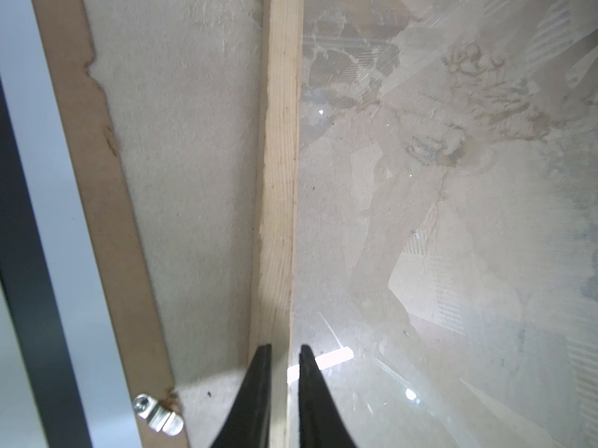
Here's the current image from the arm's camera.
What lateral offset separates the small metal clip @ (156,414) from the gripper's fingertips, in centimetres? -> Left: 5.4 centimetres.
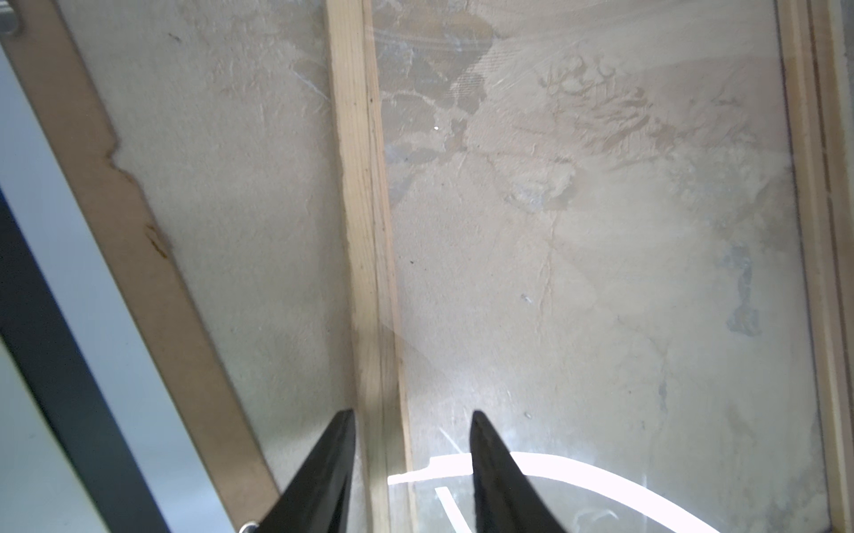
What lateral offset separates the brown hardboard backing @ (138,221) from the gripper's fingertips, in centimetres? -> Left: 9.5 centimetres.
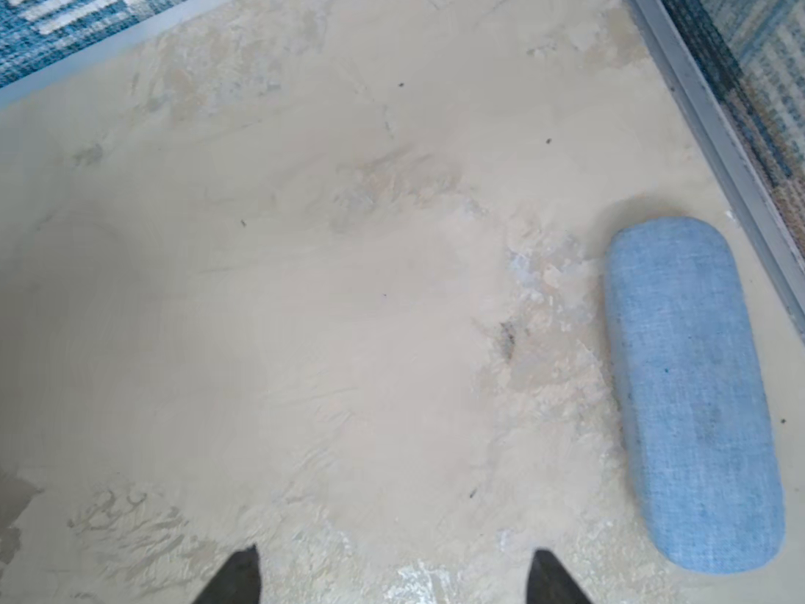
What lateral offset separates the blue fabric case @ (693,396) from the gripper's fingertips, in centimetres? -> Right: 14.3 centimetres.
